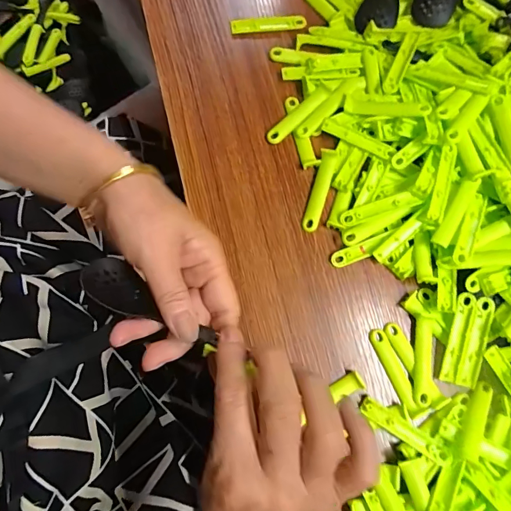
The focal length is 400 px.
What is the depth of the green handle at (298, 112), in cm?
38.2
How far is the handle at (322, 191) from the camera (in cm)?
36.3
